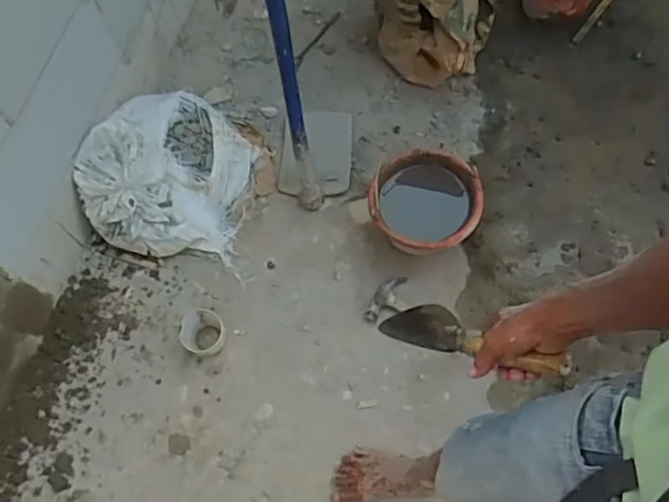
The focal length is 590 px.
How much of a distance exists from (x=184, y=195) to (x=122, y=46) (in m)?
0.418

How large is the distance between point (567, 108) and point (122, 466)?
4.587ft

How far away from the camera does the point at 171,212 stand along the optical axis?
4.622 feet

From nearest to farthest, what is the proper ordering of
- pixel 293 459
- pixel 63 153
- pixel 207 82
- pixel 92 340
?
pixel 293 459, pixel 92 340, pixel 63 153, pixel 207 82

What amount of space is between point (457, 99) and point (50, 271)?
1116 millimetres

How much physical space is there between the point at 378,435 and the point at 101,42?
3.673ft

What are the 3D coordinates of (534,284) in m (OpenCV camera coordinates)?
(0.475, 0.080, 1.397)

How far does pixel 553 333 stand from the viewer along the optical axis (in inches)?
24.49

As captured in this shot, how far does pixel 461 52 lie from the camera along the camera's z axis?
141.3 cm

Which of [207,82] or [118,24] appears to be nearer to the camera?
[118,24]

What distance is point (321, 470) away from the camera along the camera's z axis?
4.121 feet

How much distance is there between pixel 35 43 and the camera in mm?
1334

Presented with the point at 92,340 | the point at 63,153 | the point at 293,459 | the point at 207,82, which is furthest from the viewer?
the point at 207,82

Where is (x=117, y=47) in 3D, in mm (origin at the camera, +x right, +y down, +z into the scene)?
(-533, -499, 1445)

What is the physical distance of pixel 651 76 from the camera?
1642 millimetres

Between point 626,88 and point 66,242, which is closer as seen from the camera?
point 66,242

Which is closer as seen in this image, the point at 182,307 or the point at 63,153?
the point at 182,307

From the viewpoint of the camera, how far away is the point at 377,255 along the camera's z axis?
1430mm

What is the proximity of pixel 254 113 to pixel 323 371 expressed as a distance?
0.744 m

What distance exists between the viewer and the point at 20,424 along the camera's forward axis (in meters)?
1.307

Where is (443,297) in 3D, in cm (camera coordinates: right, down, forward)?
(25.9, 10.9, 139.3)

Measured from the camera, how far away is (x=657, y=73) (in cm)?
164.7

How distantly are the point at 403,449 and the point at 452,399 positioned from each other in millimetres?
152
